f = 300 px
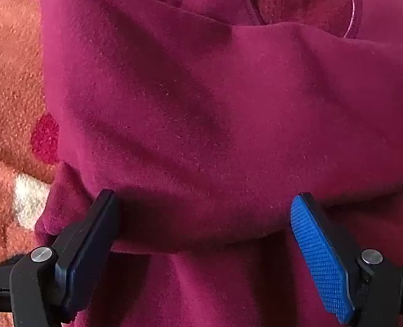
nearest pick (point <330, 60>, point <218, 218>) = Point <218, 218>
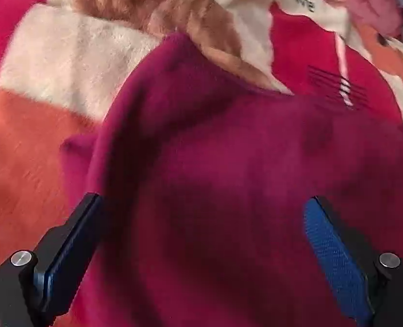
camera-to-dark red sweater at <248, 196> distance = 18 centimeters
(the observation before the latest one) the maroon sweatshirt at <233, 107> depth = 14 centimeters
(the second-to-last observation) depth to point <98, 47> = 13 centimeters
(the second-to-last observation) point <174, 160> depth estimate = 13 centimeters
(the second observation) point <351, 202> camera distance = 20 centimeters
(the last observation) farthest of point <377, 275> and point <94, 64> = Point <94, 64>
